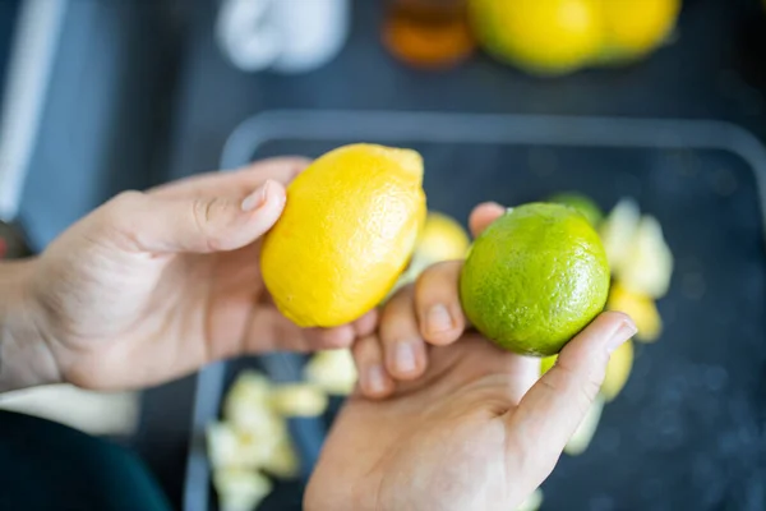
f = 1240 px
For a 81 mm opening, is the lemon at (344, 234) narrow enough? (Y/N) Y
How wide does the green lime at (535, 279) measure (millimetres)? Leave out the unit. 58
How long is the lemon at (344, 234), as best you can tell (millimetres)? Leave out the unit. 80
